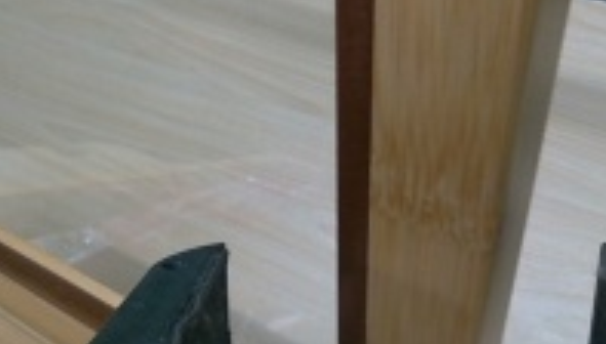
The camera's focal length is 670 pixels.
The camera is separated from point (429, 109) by 7.6 centimeters.
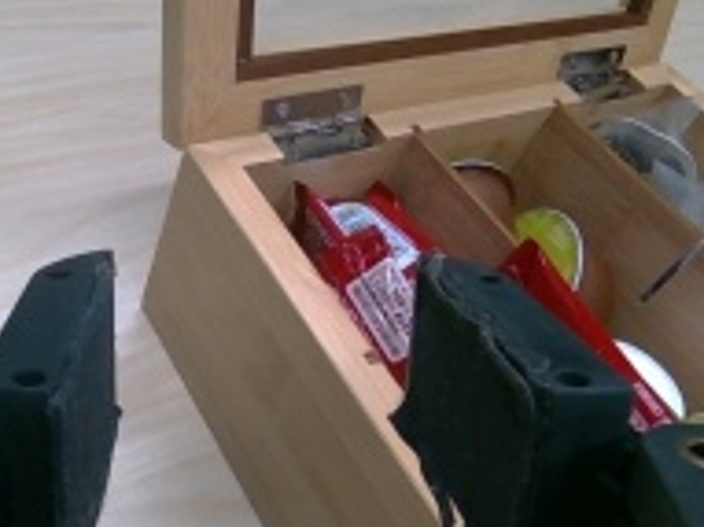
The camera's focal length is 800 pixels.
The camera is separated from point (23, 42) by 34.4 centimeters.
